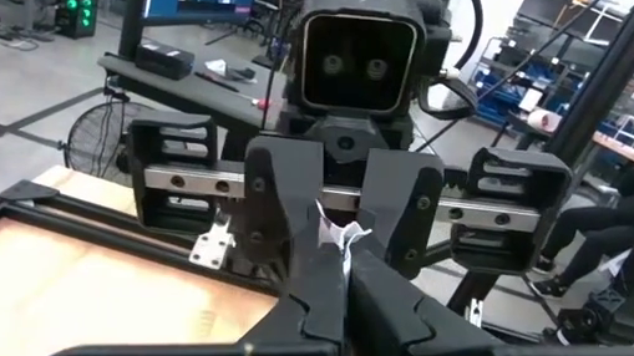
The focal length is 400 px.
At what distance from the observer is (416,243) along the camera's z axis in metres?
0.171

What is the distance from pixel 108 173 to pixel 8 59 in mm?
2388

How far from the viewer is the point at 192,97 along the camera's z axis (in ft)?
3.100

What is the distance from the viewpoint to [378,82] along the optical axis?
18.4 centimetres

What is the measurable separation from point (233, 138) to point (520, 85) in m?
4.600

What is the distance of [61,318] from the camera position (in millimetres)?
466

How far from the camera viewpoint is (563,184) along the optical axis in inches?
6.76

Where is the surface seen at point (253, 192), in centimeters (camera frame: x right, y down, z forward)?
(-2.6, 0.6, 16.5)

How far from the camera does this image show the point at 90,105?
304.1cm

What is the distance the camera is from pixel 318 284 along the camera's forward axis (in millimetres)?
79

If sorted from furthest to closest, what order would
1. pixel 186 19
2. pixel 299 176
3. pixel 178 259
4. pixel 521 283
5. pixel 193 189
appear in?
pixel 521 283
pixel 186 19
pixel 178 259
pixel 193 189
pixel 299 176

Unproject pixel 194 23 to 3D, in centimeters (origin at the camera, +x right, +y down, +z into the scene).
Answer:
(-33.9, -42.9, 111.0)

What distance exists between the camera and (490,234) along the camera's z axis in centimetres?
19.7

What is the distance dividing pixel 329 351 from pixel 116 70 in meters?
1.060

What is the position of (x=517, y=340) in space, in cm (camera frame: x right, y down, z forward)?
(36.5, 29.7, 73.8)

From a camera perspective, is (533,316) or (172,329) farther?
(533,316)

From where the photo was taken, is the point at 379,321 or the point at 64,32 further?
the point at 64,32

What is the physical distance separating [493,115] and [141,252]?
497.7 cm

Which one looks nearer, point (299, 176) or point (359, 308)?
point (359, 308)

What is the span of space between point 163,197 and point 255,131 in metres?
0.759

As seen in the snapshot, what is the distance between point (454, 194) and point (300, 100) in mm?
83

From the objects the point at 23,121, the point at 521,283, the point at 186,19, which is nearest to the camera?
the point at 186,19

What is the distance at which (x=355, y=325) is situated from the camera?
8.7cm
